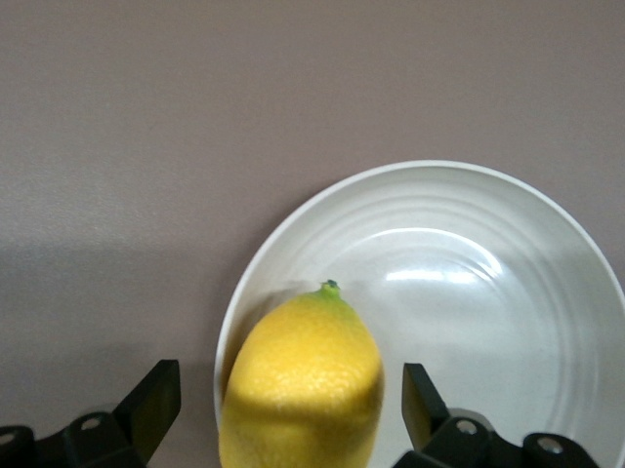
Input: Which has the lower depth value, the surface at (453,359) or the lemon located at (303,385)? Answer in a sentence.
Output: The lemon located at (303,385) sits closer.
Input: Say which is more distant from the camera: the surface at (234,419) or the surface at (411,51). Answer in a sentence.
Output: The surface at (411,51), it's more distant.
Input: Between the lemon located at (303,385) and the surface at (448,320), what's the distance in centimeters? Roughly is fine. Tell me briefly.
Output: 10 centimeters or so.
